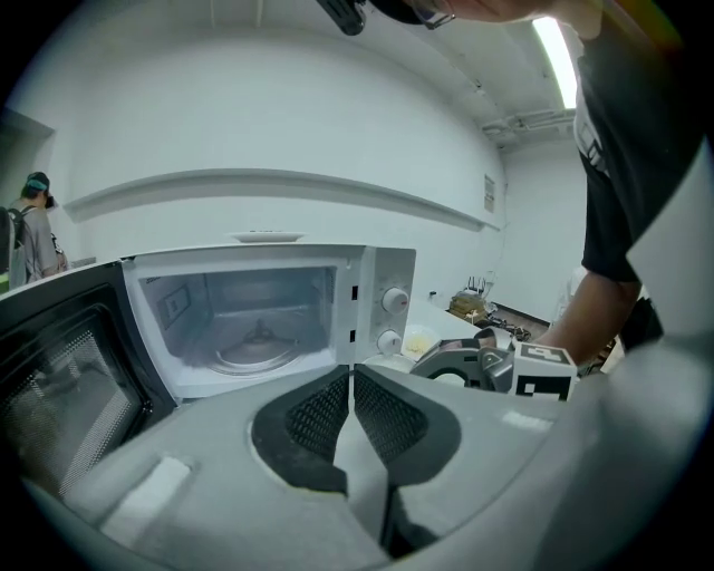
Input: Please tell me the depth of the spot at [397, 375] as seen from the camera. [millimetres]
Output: 86
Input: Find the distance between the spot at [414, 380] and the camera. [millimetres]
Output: 78
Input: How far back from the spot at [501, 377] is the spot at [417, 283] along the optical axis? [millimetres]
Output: 1801
